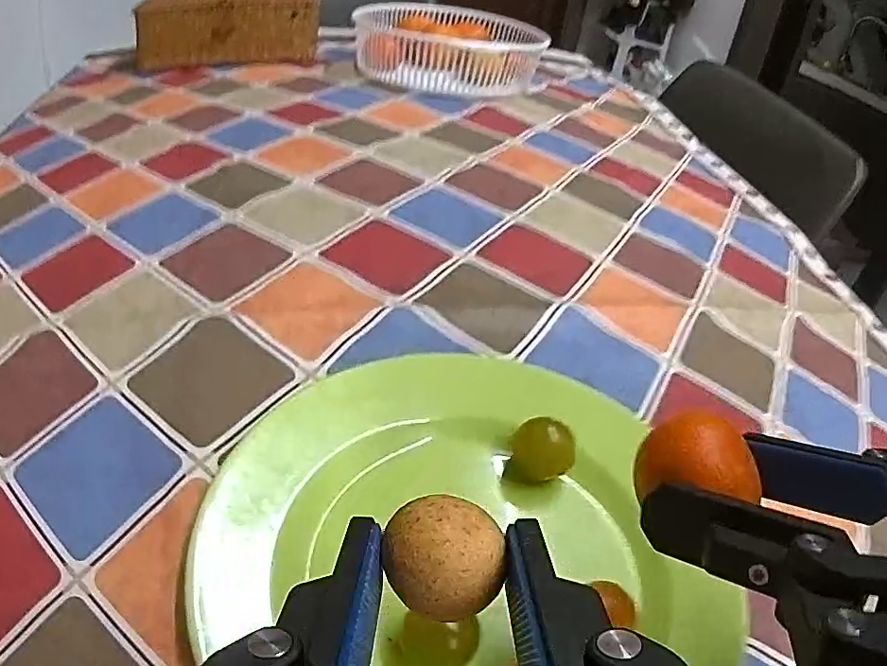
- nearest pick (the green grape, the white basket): the green grape
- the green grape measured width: 2.7 centimeters
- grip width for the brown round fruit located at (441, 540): 2.4 centimeters
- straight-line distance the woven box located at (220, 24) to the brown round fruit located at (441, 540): 77.2 centimeters
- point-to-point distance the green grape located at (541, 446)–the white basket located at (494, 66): 59.4 centimeters
